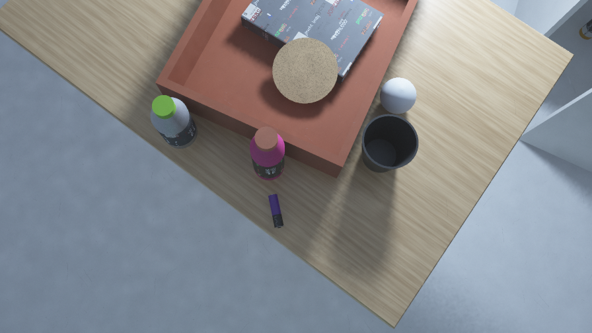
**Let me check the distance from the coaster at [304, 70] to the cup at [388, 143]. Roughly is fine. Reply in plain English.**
The distance of the coaster at [304, 70] from the cup at [388, 143] is about 18cm.

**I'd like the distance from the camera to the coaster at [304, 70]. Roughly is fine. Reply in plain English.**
Looking through the camera, the coaster at [304, 70] is about 77cm away.

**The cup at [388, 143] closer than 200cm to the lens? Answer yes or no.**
Yes

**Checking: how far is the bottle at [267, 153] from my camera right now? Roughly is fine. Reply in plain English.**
The bottle at [267, 153] appears at a camera distance of 64cm.

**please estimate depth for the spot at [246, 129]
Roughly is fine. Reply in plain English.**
The depth of the spot at [246, 129] is 73cm.

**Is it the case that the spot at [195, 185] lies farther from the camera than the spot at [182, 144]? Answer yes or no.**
Yes

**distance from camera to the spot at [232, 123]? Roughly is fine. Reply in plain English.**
Measured from the camera, the spot at [232, 123] is 73cm away.

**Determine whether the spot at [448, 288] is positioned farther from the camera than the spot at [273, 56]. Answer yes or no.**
Yes

